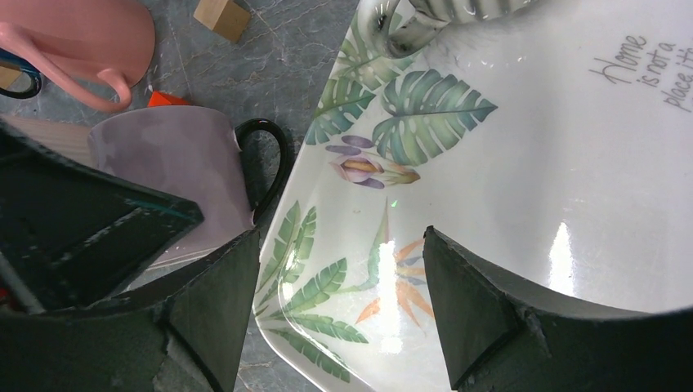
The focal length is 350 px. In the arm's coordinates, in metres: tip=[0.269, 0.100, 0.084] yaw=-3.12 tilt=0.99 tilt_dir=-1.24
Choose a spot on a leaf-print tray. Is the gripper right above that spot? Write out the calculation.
Leaf-print tray: at (462, 135)
Where the gripper would land: (391, 229)
Error right in the image ≈ 0.043 m
Error up in the image ≈ 0.053 m
Image right, in the arm's axes = (cos(yaw), sin(yaw)) = (cos(-3.12), sin(-3.12)) = (-1.000, -0.022)
Image up, in the arm's axes = (-sin(yaw), cos(yaw)) = (0.022, -1.000)
Move = error right × image right + error up × image up = 0.043 × (-1.000, -0.022) + 0.053 × (0.022, -1.000) = (-0.042, -0.054) m
Target = tip + move = (0.269, 0.100) + (-0.042, -0.054) = (0.227, 0.046) m
Length of the move = √((-0.042)² + (-0.054)²) = 0.068 m
Lined up (within 0.02 m)? 0.068 ≥ 0.02, so no
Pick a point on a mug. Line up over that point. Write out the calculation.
Mug: at (102, 56)
Where the gripper would land: (391, 229)
Error right in the image ≈ -0.232 m
Error up in the image ≈ 0.138 m
Image right, in the arm's axes = (cos(yaw), sin(yaw)) = (cos(-3.12), sin(-3.12)) = (-1.000, -0.022)
Image up, in the arm's axes = (-sin(yaw), cos(yaw)) = (0.022, -1.000)
Move = error right × image right + error up × image up = -0.232 × (-1.000, -0.022) + 0.138 × (0.022, -1.000) = (0.235, -0.133) m
Target = tip + move = (0.269, 0.100) + (0.235, -0.133) = (0.504, -0.033) m
Length of the move = √(0.235² + (-0.133)²) = 0.270 m
Already lined up (within 0.02 m)? 0.270 ≥ 0.02, so no
